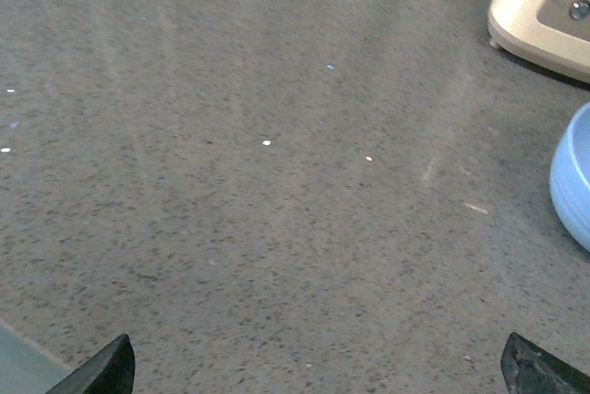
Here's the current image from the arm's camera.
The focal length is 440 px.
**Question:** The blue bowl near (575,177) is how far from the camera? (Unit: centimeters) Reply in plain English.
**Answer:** The camera is 25.9 cm from the blue bowl.

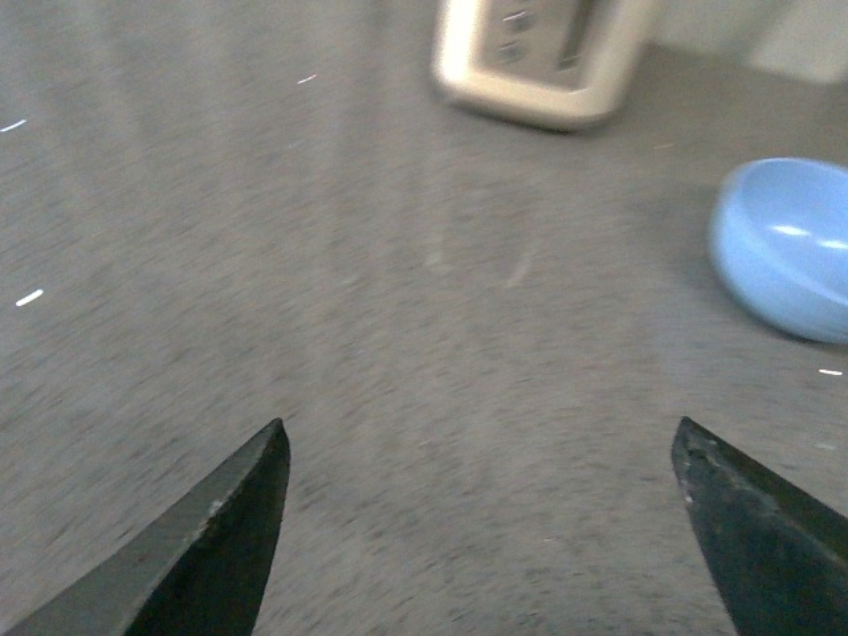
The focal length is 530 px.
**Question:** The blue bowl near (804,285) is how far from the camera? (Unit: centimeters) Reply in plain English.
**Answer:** The camera is 28.5 cm from the blue bowl.

